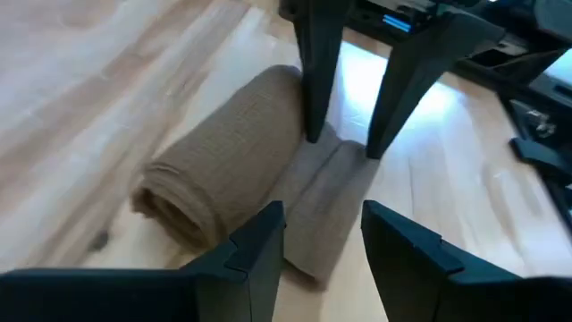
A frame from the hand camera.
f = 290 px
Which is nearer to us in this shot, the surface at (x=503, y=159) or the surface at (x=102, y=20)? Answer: the surface at (x=102, y=20)
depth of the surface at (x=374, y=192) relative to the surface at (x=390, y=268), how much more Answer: 97 millimetres
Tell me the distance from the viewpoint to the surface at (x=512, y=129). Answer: 283 millimetres
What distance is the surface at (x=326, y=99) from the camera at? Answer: 153 millimetres
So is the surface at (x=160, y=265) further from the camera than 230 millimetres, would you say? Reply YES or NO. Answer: NO
